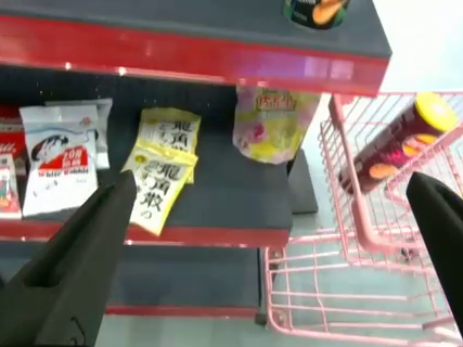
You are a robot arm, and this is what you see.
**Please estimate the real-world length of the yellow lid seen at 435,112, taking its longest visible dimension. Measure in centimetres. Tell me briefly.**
Around 6.8 centimetres long.

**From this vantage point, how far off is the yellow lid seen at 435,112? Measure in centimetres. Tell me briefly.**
The depth is 50.6 centimetres.

